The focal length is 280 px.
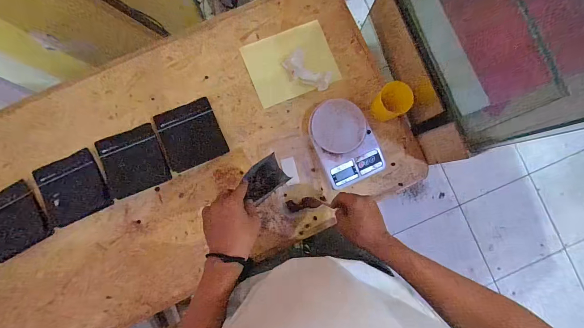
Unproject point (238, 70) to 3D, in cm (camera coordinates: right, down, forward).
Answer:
(-13.3, -23.1, 69.2)

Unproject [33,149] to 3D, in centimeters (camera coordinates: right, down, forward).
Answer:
(-60.7, -3.3, 65.9)

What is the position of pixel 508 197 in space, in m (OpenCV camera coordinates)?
(1.203, 0.185, 1.562)

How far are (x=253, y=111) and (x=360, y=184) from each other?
31.3cm

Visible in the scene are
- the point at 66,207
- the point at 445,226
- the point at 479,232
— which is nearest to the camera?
the point at 66,207

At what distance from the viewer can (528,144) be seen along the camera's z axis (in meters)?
1.466

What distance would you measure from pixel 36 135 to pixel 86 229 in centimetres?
26.2

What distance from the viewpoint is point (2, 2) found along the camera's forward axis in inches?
35.99

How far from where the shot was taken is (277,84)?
68.5 centimetres

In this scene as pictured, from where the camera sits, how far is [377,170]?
0.664 metres

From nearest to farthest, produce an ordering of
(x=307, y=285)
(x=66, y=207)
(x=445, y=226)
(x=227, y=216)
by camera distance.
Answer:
(x=307, y=285), (x=227, y=216), (x=66, y=207), (x=445, y=226)

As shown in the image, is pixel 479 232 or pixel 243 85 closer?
pixel 243 85

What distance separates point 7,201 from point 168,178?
1.186 ft

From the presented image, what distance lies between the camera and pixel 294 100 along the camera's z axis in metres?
0.684

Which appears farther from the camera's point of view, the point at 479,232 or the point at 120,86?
the point at 479,232

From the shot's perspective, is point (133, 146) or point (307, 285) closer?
point (307, 285)

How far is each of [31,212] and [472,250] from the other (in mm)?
1683

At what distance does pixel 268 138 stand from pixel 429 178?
3.496 feet

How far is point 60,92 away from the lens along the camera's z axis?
0.718 meters

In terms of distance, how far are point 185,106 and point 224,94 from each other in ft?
0.315

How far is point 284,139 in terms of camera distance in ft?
2.223

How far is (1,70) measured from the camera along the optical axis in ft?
3.526

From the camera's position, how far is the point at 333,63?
0.701 m
